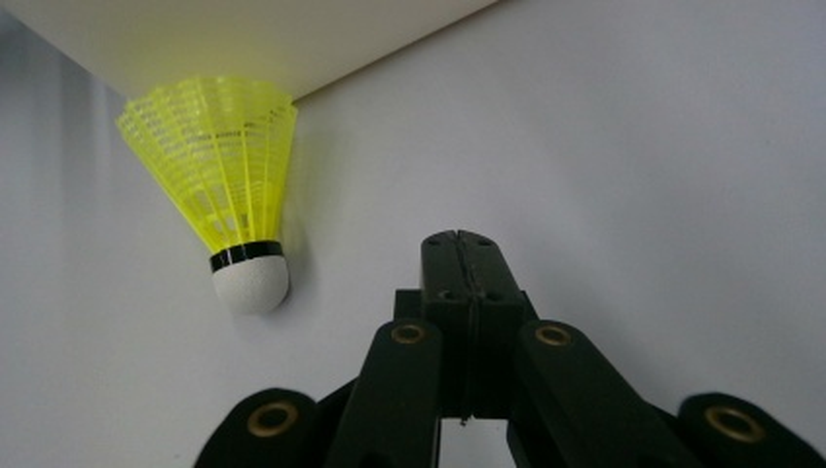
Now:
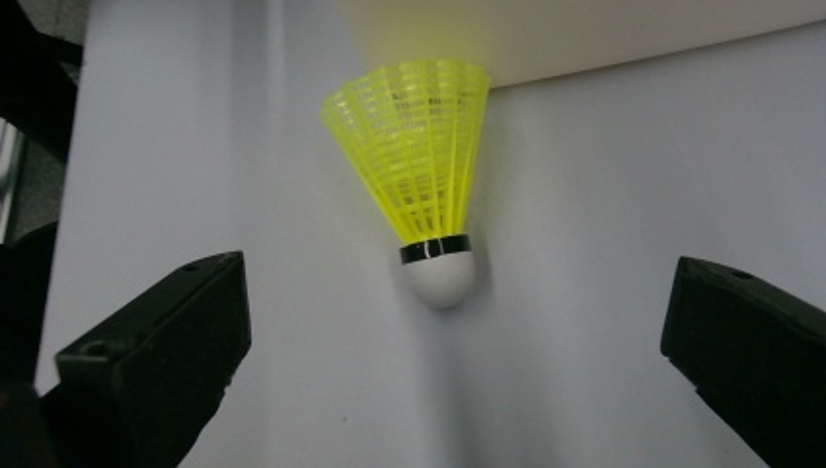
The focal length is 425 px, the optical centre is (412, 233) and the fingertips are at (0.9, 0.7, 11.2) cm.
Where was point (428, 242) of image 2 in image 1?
[230, 249]
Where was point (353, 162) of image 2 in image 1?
[157, 179]
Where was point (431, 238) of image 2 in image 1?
[233, 245]
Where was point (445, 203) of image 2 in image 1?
[245, 211]
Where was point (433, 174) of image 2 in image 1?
[225, 183]
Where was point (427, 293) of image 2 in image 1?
[232, 300]
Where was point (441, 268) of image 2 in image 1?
[245, 273]
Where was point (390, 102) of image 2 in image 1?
[173, 118]
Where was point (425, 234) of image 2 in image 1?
[228, 242]
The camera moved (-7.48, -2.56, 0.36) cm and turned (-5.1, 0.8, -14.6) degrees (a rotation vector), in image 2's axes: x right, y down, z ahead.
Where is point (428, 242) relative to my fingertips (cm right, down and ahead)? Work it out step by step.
Same point in image 1: (230, 249)
Lens distortion: small
With the camera's turn undone = (230, 249) rotated by (5.1, -0.8, 14.6) degrees = (229, 164)
Shift in x = 229 − 428 = -199 px
Pixels from centre = 229 − 412 = -183 px
Depth = (focal length × move right − pixels from centre × move ahead) ÷ shift = (425 × (-7.48) − (-183) × 0.36) ÷ (-199) = (-3179 − (-65.88)) ÷ (-199) = -3113.12 ÷ (-199) = 15.6 cm
Right of the camera = (x − centre x) × depth ÷ focal length = (428 − 412) × 15.6 ÷ 425 = 0.6 cm
Down from the camera = (y − centre y) × depth ÷ focal length = (242 − 233) × 15.6 ÷ 425 = 0.3 cm
Offset = (right, down, depth) − fingertips = (0.6, 0.3, 15.6) − (0.9, 0.7, 11.2) = (-0.3, -0.4, 4.4) cm
Is that point where the fingertips would close? no
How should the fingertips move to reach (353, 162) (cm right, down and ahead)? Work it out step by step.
Same point in image 1: (157, 179)
Lens distortion: small
With the camera's turn undone = (157, 179) rotated by (5.1, -0.8, 14.6) degrees = (171, 74)
Shift in x = 171 − 353 = -182 px
Pixels from centre = 171 − 412 = -241 px
Depth = (focal length × move right − pixels from centre × move ahead) ÷ shift = (425 × (-7.48) − (-241) × 0.36) ÷ (-182) = (-3179 − (-86.76)) ÷ (-182) = -3092.24 ÷ (-182) = 17.0 cm
Right of the camera = (x − centre x) × depth ÷ focal length = (353 − 412) × 17.0 ÷ 425 = -2.4 cm
Down from the camera = (y − centre y) × depth ÷ focal length = (162 − 233) × 17.0 ÷ 425 = -2.8 cm
Offset = (right, down, depth) − fingertips = (-2.4, -2.8, 17.0) − (0.9, 0.7, 11.2) = (-3.3, -3.5, 5.8) cm
Is that point where the fingertips would close? no
